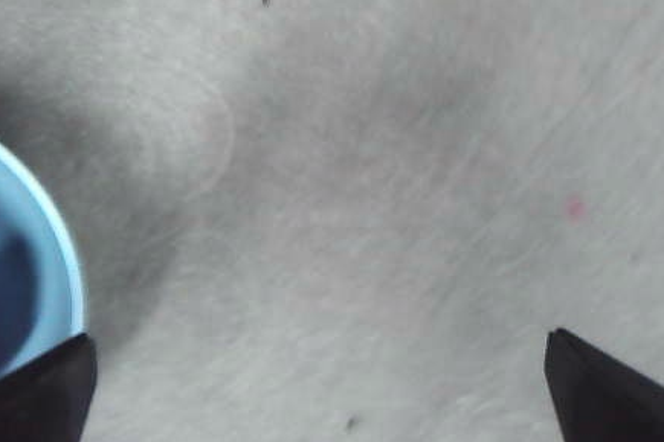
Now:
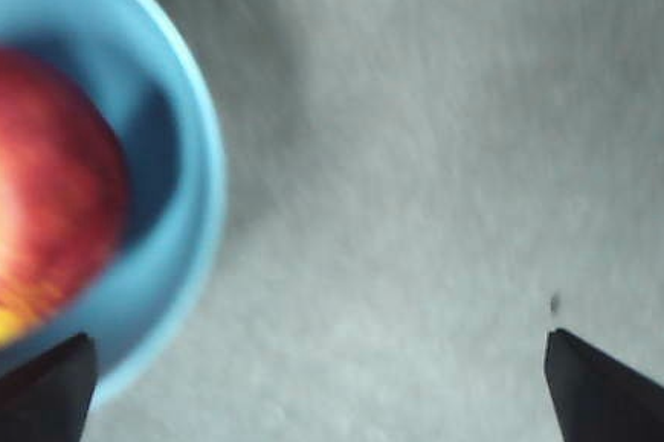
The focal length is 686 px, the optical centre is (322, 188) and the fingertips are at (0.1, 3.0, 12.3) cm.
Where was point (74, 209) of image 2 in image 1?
out of view
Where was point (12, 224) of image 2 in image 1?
out of view
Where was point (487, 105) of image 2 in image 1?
[301, 257]
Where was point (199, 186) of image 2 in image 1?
[58, 318]
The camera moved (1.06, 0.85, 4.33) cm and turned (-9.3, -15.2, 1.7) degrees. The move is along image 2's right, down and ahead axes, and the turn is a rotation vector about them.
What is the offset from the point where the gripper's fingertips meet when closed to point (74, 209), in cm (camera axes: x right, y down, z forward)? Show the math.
Same point in image 1: out of view, so can't triangulate
Depth ≈ 14.6 cm
Right of the camera = (x − centre x) × depth ÷ focal length = (74 − 322) × 14.6 ÷ 686 = -5.3 cm
Down from the camera = (y − centre y) × depth ÷ focal length = (209 − 188) × 14.6 ÷ 686 = 0.4 cm
From the fingertips = (right, down, depth) − fingertips = (-5.3, 0.4, 14.6) − (0.1, 3.0, 12.3) = (-5.4, -2.6, 2.3) cm
Would closing now pinch that exact spot? no
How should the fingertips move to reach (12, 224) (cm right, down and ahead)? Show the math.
Same point in image 1: out of view, so can't triangulate
Depth ≈ 13.9 cm
Right of the camera = (x − centre x) × depth ÷ focal length = (12 − 322) × 13.9 ÷ 686 = -6.3 cm
Down from the camera = (y − centre y) × depth ÷ focal length = (224 − 188) × 13.9 ÷ 686 = 0.7 cm
From the fingertips = (right, down, depth) − fingertips = (-6.3, 0.7, 13.9) − (0.1, 3.0, 12.3) = (-6.4, -2.3, 1.6) cm
Would closing now pinch that exact spot? no
